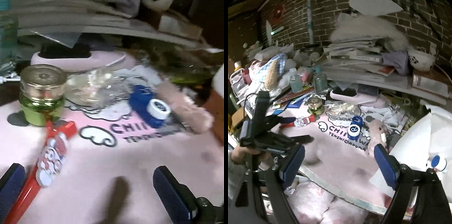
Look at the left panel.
### Distance between the desk at (114, 165) and the red toy watch at (46, 165) please
I need it in meters.
About 0.066 meters, straight-line.

### Is the red toy watch at (46, 165) nearer the camera than the desk at (114, 165), or is it the reverse?
The closer one is the red toy watch.

### Please compute the straight-line distance between the spot at pixel (200, 175) and the spot at pixel (131, 45). I need it in meters.
Roughly 0.344 meters.

### Estimate how far from the lens the spot at pixel (131, 45) is. I need it in meters.
About 0.400 meters from the camera.

### If I'm looking through this camera, how far away is the spot at pixel (121, 2)? I need it in meters.
Around 0.301 meters.

### What is the distance between the spot at pixel (26, 153) and the spot at pixel (143, 220), measured point to point? I need it in meters.
The distance is about 0.115 meters.

